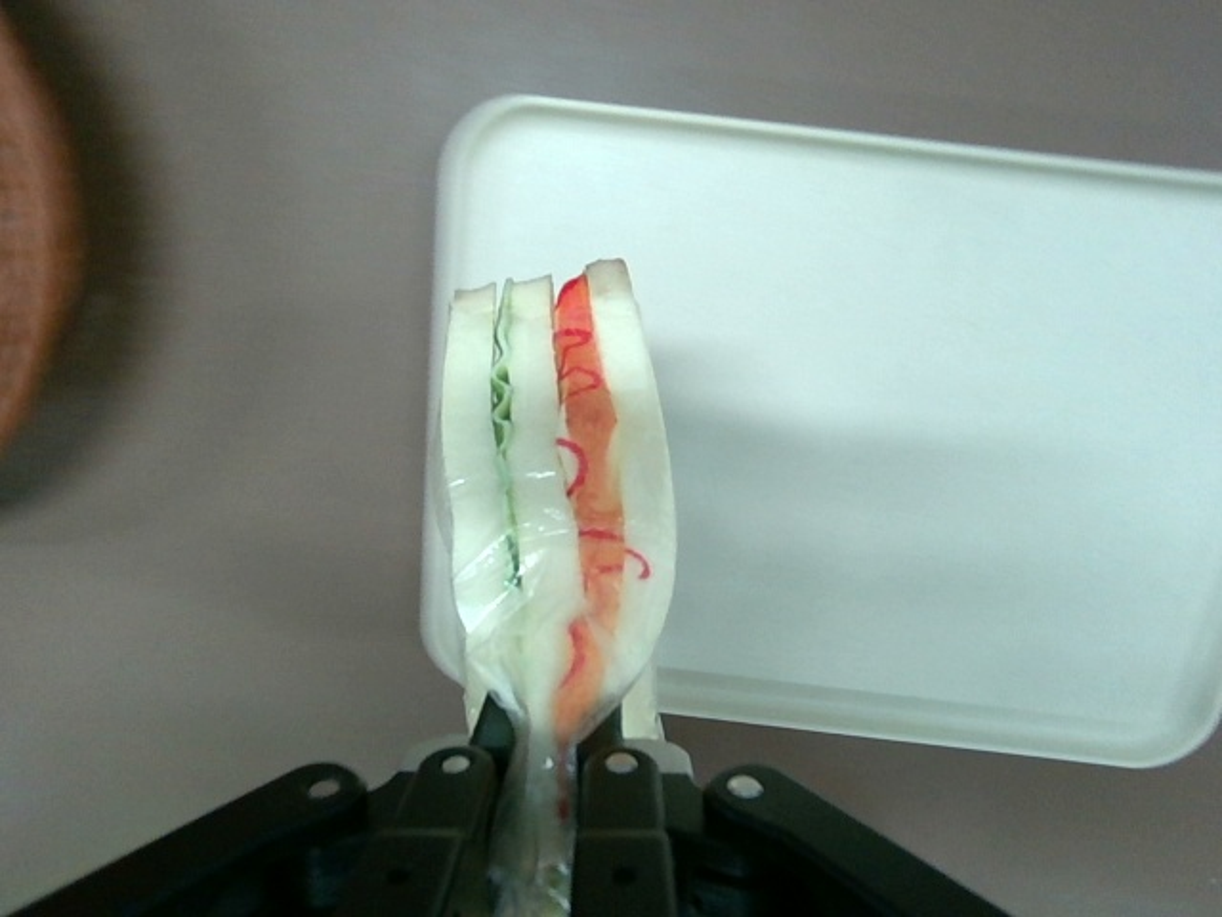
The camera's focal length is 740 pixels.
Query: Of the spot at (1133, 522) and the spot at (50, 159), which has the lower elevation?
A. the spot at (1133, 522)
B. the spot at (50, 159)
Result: A. the spot at (1133, 522)
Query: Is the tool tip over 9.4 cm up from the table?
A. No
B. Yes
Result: B. Yes
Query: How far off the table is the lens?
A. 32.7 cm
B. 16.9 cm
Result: A. 32.7 cm
